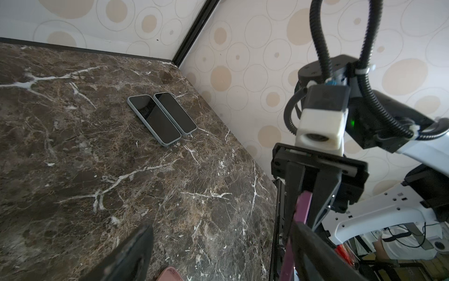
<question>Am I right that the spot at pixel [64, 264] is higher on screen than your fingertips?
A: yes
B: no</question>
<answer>B</answer>
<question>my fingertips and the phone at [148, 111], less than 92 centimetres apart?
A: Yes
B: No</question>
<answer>A</answer>
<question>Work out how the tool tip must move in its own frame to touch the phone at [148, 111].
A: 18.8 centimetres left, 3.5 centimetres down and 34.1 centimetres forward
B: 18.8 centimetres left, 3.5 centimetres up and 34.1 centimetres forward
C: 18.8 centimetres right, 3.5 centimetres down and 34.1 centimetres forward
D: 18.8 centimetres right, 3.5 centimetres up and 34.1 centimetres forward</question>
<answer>A</answer>
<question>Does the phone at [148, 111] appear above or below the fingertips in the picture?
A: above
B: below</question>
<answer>A</answer>
